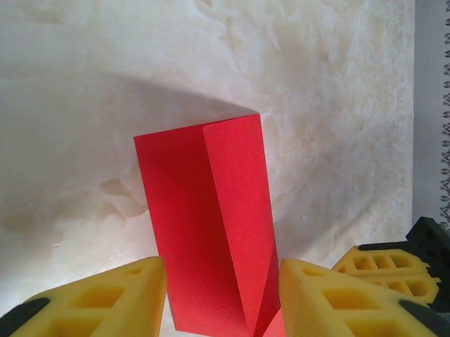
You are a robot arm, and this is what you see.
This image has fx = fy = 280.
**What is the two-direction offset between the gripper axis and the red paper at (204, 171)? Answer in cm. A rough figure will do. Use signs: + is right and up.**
(-1, 2)

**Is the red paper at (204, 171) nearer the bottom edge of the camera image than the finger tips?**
no

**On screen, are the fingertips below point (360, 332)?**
no

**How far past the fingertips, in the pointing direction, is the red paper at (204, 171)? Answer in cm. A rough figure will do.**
3

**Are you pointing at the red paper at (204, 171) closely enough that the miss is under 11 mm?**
no

